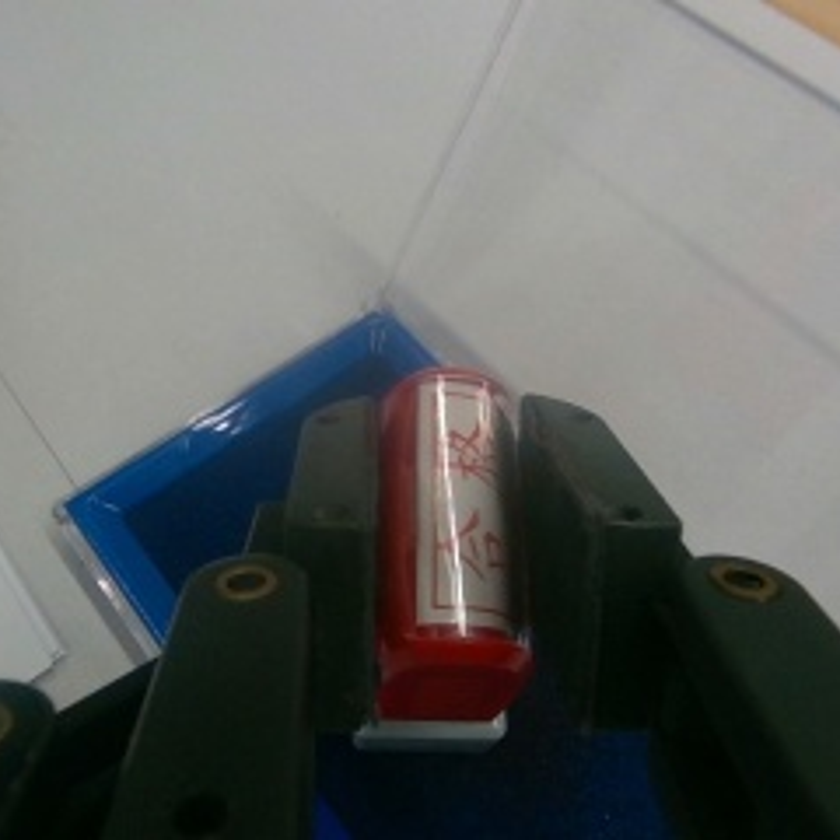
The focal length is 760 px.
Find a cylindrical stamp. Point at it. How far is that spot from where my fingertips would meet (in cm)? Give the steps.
Where the fingertips would meet: pixel (440, 463), depth ≈ 11.2 cm
Cylindrical stamp: pixel (449, 649), depth ≈ 8.4 cm
Ahead = object depth − fingertip depth = 8.4 − 11.2 = -2.8 cm
Right of the fingertips ≈ -0.1 cm
Down from the fingertips ≈ 1.9 cm
Distance = √(ahead² + right² + down²) = √((-2.8)² + (-0.1)² + 1.9²) = 3.4 cm
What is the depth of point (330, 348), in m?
0.172
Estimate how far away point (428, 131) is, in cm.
23.9
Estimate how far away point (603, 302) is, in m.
0.206
